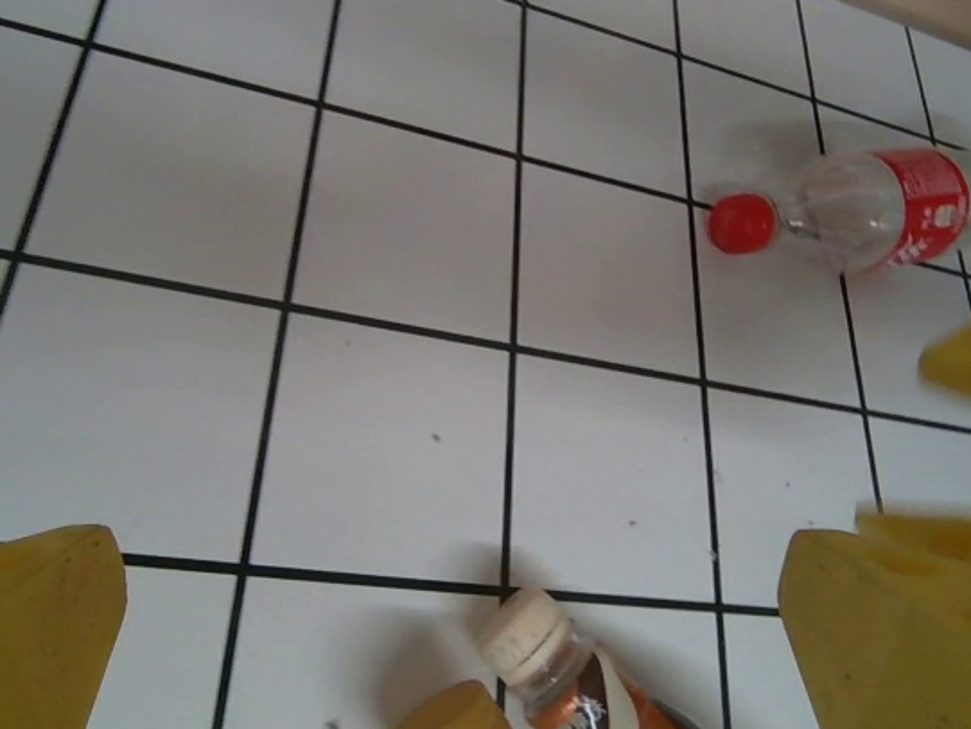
(1) I need to know whether the red-label bottle at (880, 212) is less than 60 cm from the hand's fingertips. True or false?
Solution: True.
